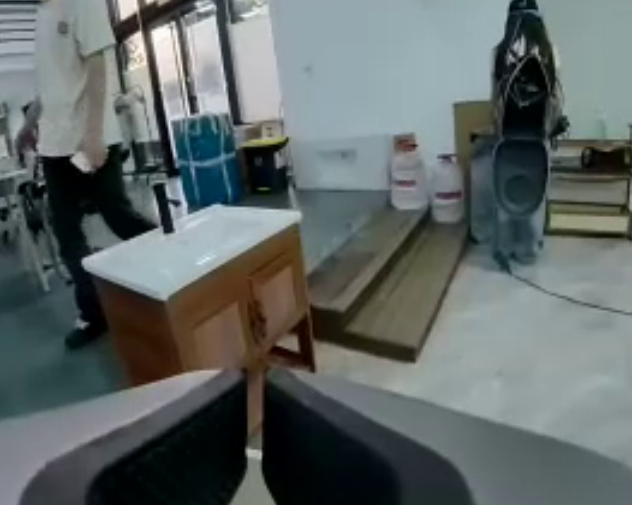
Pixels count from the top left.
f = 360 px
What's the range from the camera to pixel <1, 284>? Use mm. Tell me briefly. The distance between the lens and pixel <1, 284> is 1946 mm.
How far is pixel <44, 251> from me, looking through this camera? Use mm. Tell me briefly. Looking through the camera, pixel <44, 251> is about 2386 mm away.
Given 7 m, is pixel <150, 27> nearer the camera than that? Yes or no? yes
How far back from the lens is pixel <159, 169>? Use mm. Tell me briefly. Measured from the camera, pixel <159, 169> is 5465 mm away.
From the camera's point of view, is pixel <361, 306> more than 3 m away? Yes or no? no
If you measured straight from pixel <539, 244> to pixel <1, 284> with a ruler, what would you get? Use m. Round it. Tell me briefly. As the crow flies, pixel <539, 244> to pixel <1, 284> is 3.66 m.
